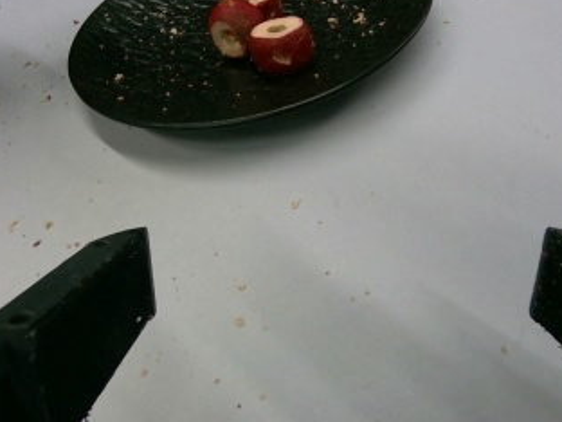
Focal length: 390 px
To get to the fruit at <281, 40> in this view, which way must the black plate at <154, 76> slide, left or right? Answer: right
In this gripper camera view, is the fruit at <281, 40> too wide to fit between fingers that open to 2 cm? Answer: Yes.
